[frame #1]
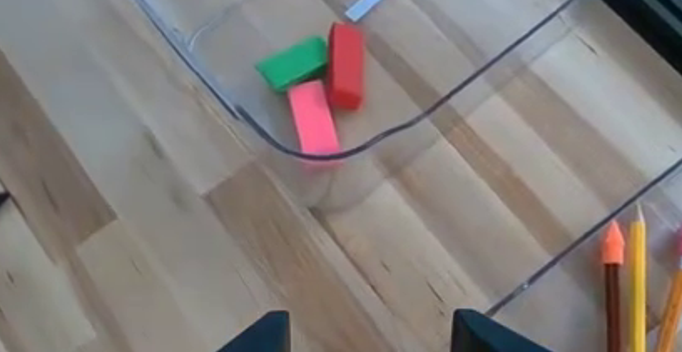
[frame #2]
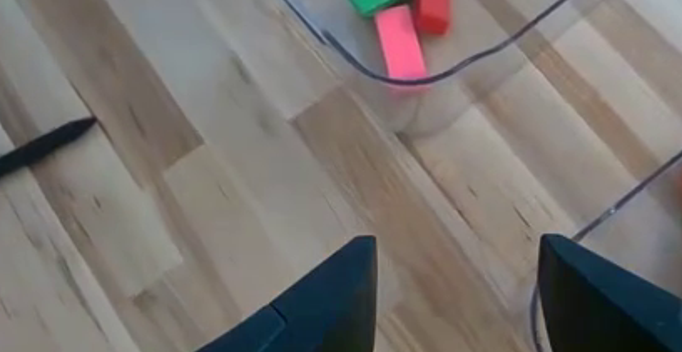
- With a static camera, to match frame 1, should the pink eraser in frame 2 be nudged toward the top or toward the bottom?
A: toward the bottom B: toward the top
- A
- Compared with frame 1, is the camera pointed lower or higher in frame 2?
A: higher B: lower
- B
